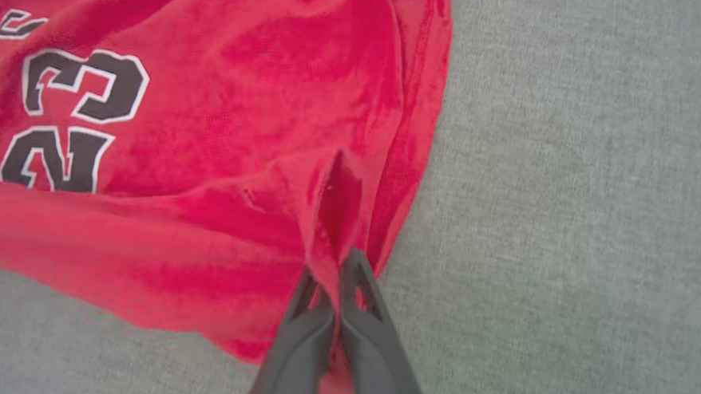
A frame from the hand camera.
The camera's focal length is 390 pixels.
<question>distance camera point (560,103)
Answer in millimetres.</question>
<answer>178mm</answer>
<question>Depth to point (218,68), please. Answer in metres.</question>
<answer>0.180m</answer>
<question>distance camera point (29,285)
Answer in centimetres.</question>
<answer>19.2cm</answer>
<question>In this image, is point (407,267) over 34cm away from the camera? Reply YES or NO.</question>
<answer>NO</answer>
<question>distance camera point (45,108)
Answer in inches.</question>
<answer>7.8in</answer>
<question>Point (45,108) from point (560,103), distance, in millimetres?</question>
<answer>257mm</answer>
